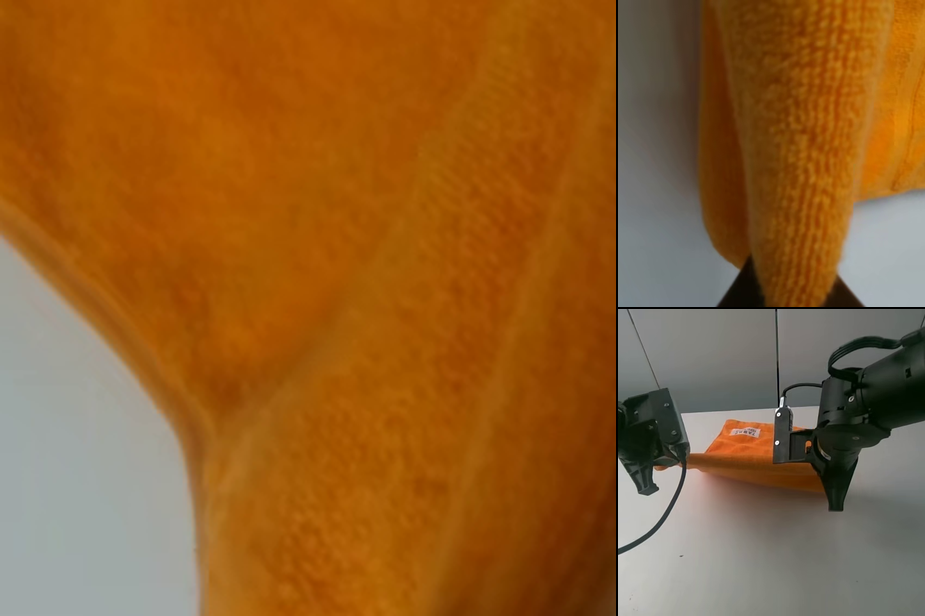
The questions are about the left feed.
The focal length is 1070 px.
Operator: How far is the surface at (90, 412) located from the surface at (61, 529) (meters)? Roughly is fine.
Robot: 0.03 m
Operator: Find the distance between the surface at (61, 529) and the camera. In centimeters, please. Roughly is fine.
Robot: 24 cm
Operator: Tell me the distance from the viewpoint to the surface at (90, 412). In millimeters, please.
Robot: 240 mm
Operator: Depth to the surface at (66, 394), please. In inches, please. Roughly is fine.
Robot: 10 in
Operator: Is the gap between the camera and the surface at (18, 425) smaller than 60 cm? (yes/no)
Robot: Yes
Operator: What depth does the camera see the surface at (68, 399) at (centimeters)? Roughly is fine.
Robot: 24 cm
